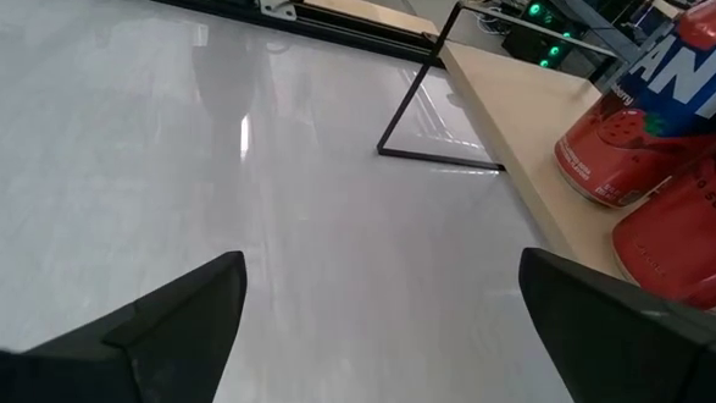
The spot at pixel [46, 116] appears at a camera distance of 330 mm.
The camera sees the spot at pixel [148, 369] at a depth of 62 mm.
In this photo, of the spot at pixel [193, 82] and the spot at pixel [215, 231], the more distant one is the spot at pixel [193, 82].
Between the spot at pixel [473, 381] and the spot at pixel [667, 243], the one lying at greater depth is the spot at pixel [473, 381].
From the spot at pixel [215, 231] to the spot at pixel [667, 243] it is 301 mm.
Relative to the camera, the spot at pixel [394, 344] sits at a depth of 316 mm.
